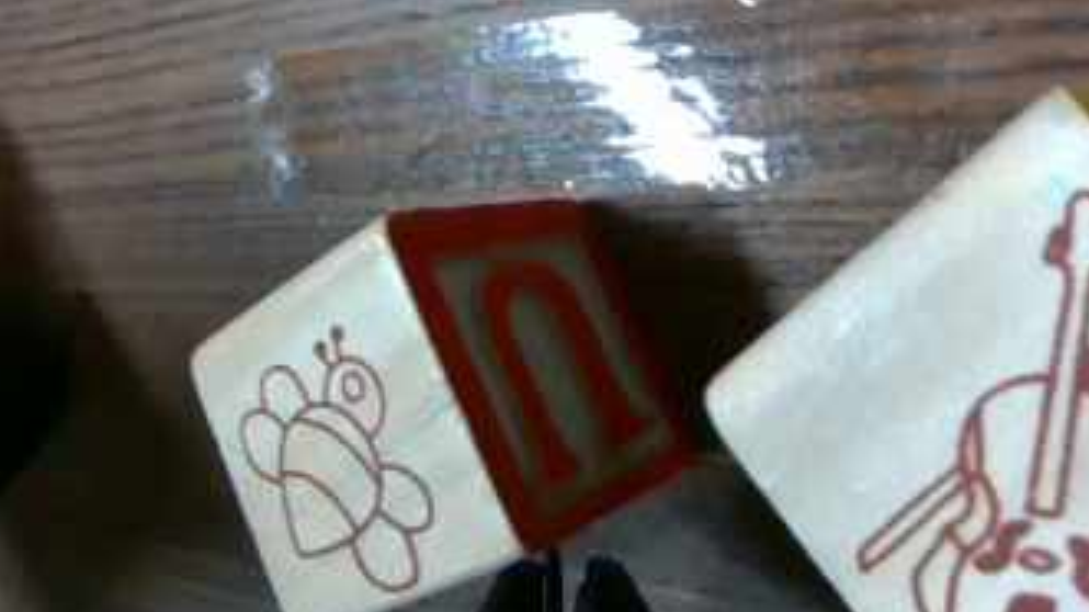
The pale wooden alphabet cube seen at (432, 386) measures 3 cm across.
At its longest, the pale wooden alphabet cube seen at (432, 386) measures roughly 4 cm.
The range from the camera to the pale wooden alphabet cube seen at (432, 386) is 8 cm.
